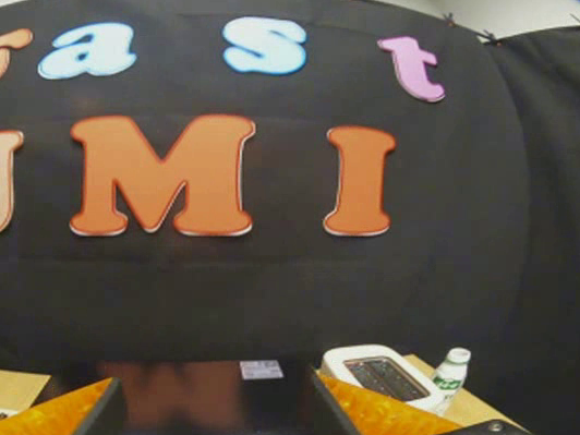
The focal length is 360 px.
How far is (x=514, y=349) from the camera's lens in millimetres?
947

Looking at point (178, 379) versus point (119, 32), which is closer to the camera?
point (178, 379)

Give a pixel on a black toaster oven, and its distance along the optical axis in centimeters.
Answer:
(209, 432), 27.1 centimeters

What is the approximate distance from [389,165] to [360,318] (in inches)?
16.82

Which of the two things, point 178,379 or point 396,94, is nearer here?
point 178,379

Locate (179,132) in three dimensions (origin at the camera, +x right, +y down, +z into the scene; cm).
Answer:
(-22.5, -21.2, 71.1)

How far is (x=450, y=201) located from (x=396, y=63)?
0.43 m

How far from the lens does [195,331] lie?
73.0 cm

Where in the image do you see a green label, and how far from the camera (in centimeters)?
(450, 374), 47.3 centimeters

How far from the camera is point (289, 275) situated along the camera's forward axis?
30.67 inches

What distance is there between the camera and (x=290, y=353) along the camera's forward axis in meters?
0.79

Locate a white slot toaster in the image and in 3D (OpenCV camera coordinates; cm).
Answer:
[379,376], at (14.6, 26.4, 47.4)

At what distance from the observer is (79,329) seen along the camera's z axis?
66.5 cm

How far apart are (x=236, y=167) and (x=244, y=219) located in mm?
129

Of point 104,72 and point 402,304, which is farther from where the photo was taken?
point 402,304

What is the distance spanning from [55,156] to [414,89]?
2.944 feet

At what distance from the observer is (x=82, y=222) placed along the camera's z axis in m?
0.67

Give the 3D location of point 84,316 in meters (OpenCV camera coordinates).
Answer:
(-0.452, 0.248, 0.668)

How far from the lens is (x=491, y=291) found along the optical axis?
939 millimetres

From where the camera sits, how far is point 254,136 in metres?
0.75
